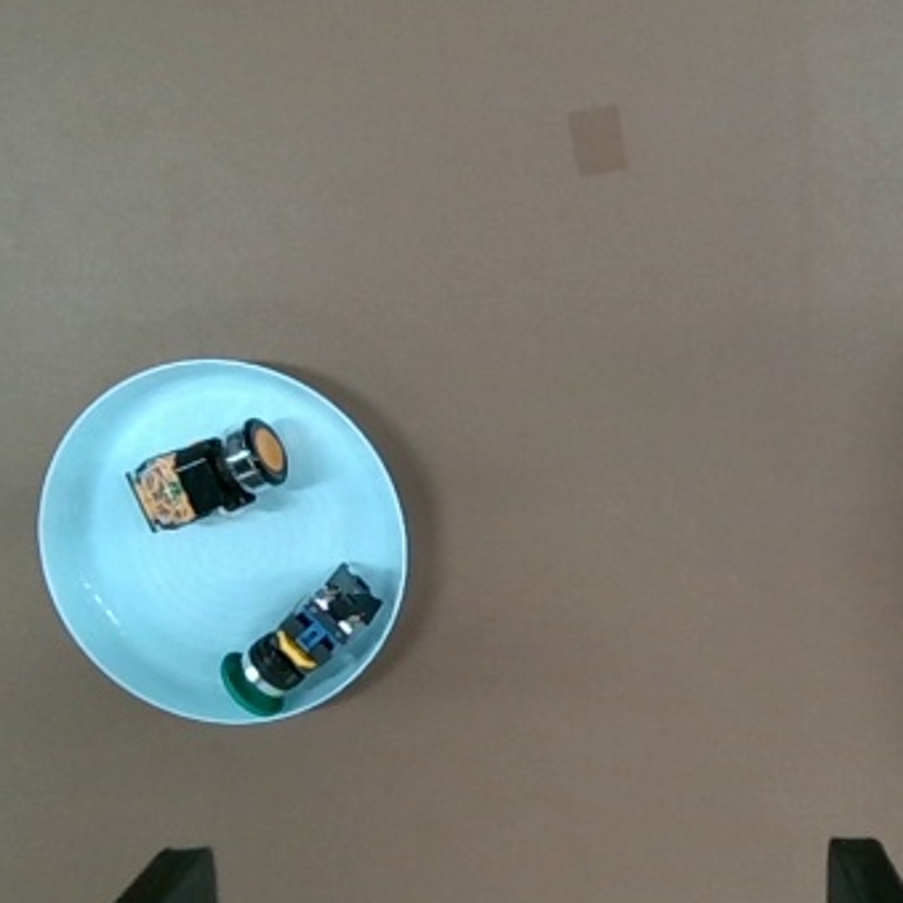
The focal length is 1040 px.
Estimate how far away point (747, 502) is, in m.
0.512
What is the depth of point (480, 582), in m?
0.526
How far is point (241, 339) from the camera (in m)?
0.512
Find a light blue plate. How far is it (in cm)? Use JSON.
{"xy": [155, 605], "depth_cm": 53.4}
